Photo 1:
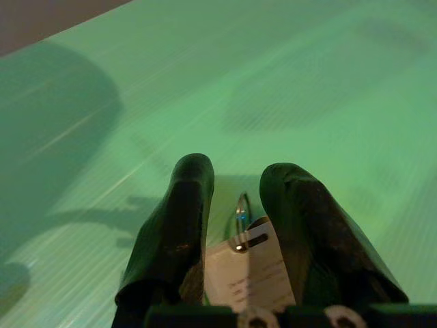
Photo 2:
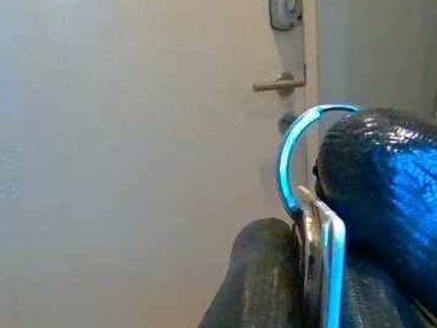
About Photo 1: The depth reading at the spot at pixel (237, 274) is 9 cm.
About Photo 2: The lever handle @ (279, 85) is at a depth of 93 cm.
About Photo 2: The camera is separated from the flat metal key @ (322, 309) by 7 cm.
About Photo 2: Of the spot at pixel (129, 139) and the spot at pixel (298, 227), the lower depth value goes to the spot at pixel (298, 227).
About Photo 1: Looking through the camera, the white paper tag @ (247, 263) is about 9 cm away.
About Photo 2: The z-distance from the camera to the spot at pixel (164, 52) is 85 cm.
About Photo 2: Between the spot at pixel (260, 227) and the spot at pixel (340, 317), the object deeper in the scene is the spot at pixel (260, 227).
